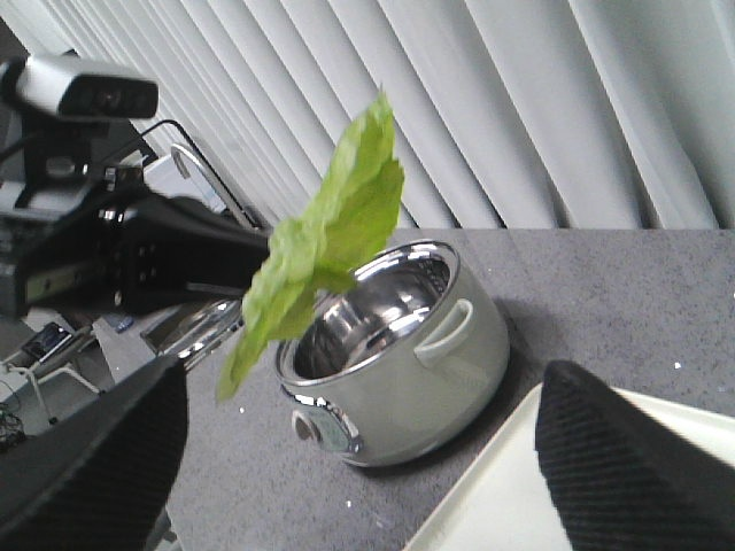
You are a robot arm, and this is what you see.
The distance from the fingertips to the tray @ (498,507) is 42 cm.
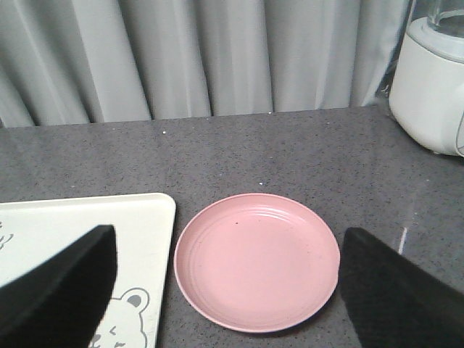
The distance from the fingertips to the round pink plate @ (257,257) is 35 cm.
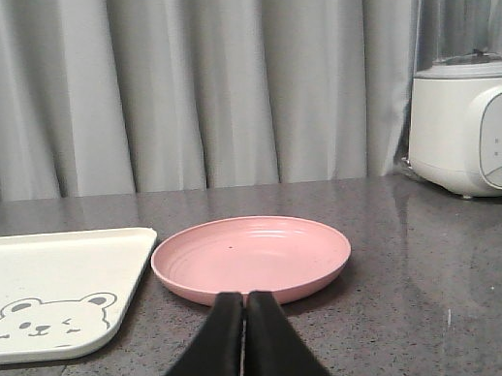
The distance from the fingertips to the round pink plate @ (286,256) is 40 cm.
